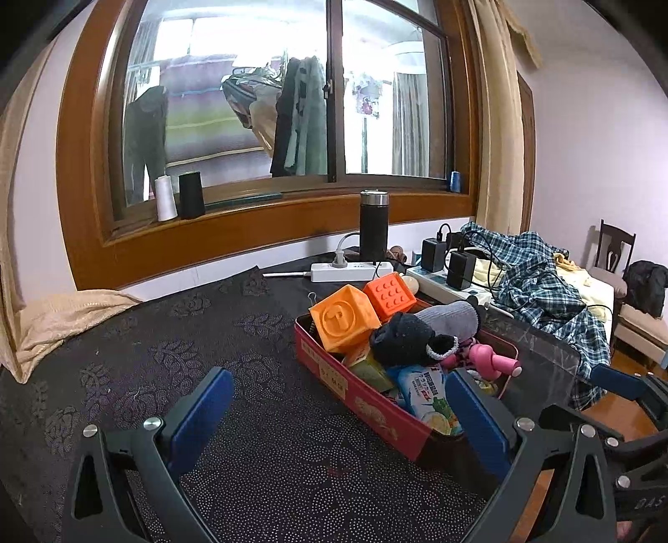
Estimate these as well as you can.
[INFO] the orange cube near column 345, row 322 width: 64 mm.
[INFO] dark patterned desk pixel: column 167, row 334
